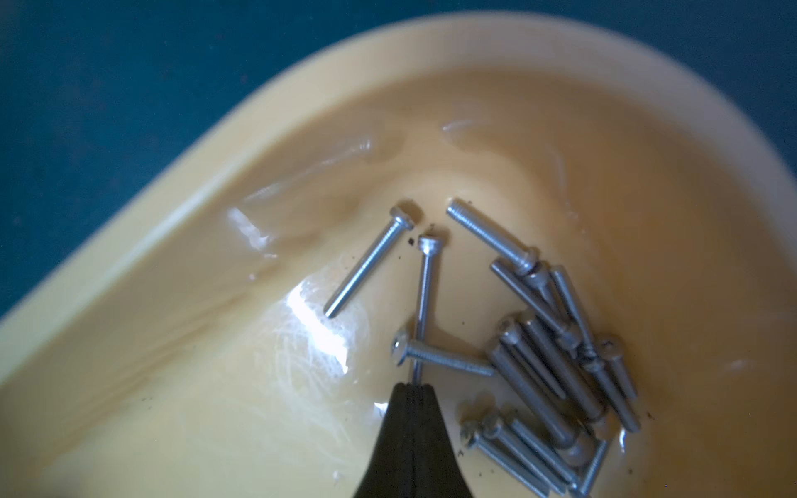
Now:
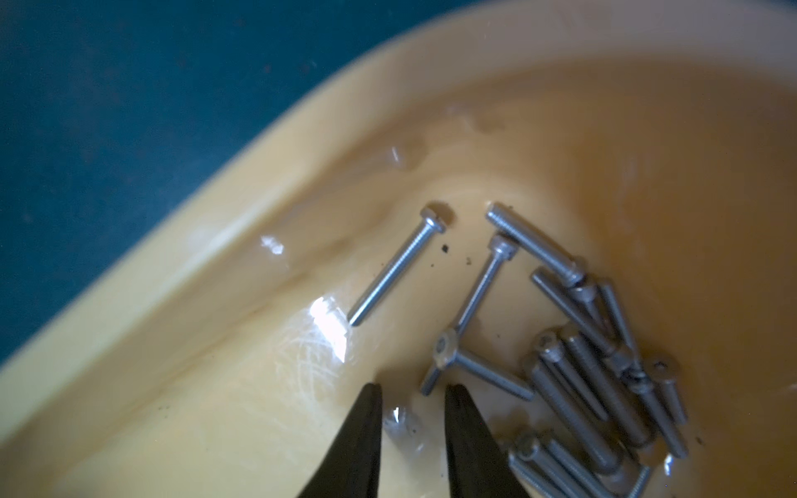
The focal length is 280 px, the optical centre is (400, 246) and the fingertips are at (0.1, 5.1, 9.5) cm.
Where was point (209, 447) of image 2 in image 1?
[190, 439]
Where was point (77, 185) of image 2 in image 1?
[64, 188]
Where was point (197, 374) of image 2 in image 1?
[177, 368]
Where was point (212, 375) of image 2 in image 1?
[191, 369]
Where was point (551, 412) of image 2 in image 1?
[514, 394]
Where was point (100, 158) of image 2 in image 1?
[86, 163]
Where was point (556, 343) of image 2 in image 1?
[514, 327]
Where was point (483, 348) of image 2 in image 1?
[444, 337]
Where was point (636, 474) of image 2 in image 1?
[593, 448]
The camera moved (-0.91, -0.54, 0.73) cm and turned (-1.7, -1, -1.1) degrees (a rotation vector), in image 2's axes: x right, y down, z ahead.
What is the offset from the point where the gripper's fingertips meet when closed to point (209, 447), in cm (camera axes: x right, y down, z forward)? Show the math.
In image 1: (190, 439)
Lens distortion: small
Without the rotation = (190, 439) rotated by (1.7, 1, 1.1) degrees = (198, 421)
Shift in y = 421 - 447 = -26 px
Pixels from centre = 421 - 246 = 175 px
Depth = (focal length × move down - pixels from centre × move ahead) / shift = (280 × (-0.54) - 175 × 0.73) / (-26) = (-151.2 - 127.75) / (-26) = -278.95 / (-26) = 10.7 cm
Right of the camera ≈ -7.3 cm
Down from the camera ≈ 7.2 cm
Offset = (right, down, depth) - fingertips = (-7.3, 7.2, 10.7) - (0.1, 5.1, 9.5) = (-7.4, 2.1, 1.2) cm
Would the fingertips close on that exact spot? no
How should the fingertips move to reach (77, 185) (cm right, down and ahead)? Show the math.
In image 1: (64, 188)
Lens distortion: small
Without the rotation = (64, 188) rotated by (1.7, 1, 1.1) degrees = (75, 174)
Shift in y = 174 - 185 = -11 px
Pixels from centre = 174 - 246 = -72 px
Depth = (focal length × move down - pixels from centre × move ahead) / shift = (280 × (-0.54) - (-72) × 0.73) / (-11) = (-151.2 - (-52.56)) / (-11) = -98.64 / (-11) = 9.0 cm
Right of the camera ≈ -10.5 cm
Down from the camera ≈ -1.8 cm
Offset = (right, down, depth) - fingertips = (-10.5, -1.8, 9.0) - (0.1, 5.1, 9.5) = (-10.6, -6.9, -0.5) cm
Would the fingertips close on that exact spot? no
